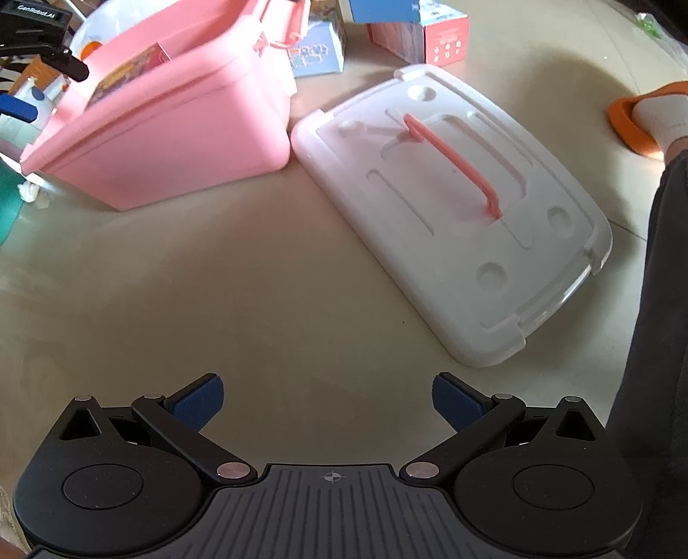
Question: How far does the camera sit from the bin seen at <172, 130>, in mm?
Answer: About 199 millimeters

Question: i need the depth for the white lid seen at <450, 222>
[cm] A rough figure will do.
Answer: About 23 centimeters

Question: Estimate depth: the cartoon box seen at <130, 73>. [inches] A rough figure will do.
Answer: About 7 inches

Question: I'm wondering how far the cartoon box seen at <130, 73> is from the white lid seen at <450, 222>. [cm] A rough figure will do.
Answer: About 31 centimeters

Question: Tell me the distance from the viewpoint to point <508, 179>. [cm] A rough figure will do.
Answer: About 22 centimeters

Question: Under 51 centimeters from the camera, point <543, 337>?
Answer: Yes

